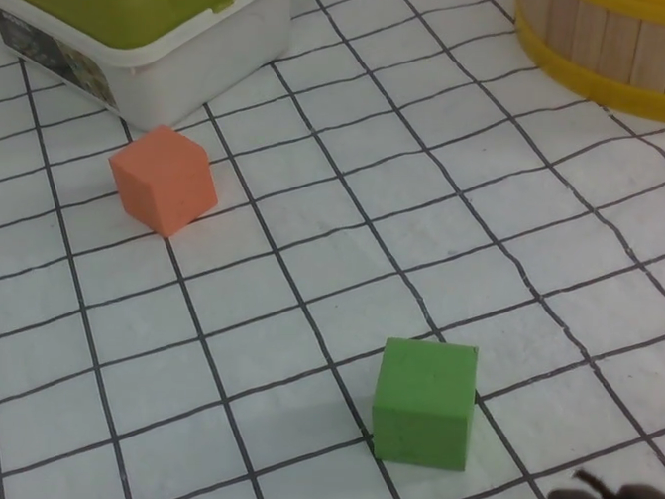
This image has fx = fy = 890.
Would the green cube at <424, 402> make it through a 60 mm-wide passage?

Yes

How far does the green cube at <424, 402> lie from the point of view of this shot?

About 321 mm

